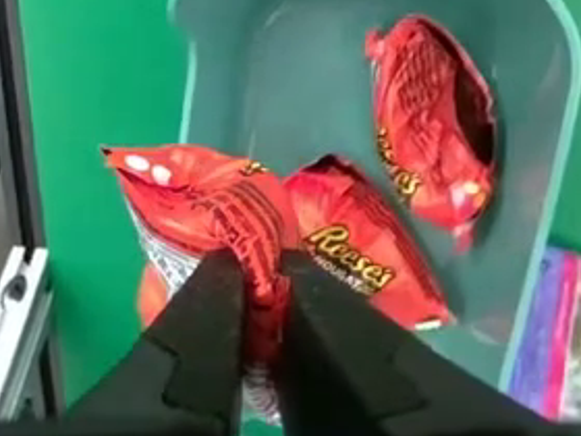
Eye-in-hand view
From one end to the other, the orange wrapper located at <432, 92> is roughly 61 millimetres.
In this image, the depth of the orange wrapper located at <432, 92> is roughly 194 millimetres.
